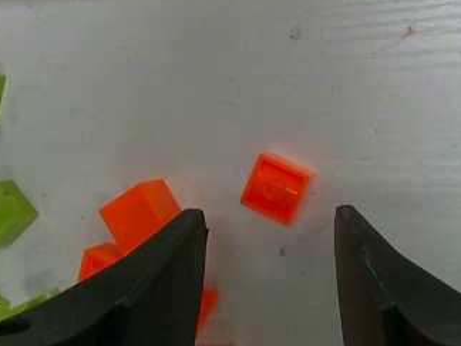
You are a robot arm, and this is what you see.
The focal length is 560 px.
Hey, how wide's one of the orange legos? In centimeters, please.
-> 1.6 cm
